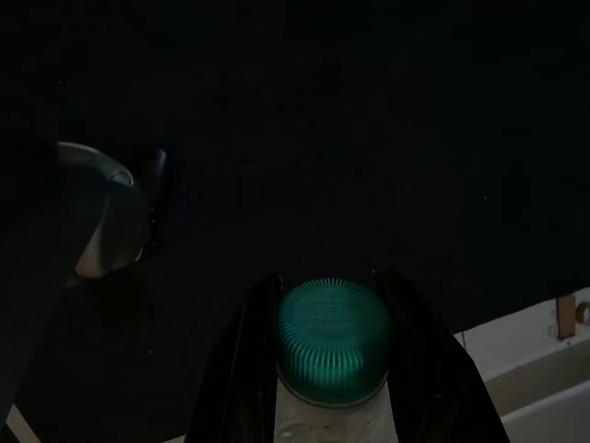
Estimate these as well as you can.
> Guess how far the ribbed green cap is from the lens. Answer in mm.
It's about 78 mm away.
> Could you tell me whether the ribbed green cap would fit into a gap 9.9 mm wide? Write 1 for yes and 0 for no.
0
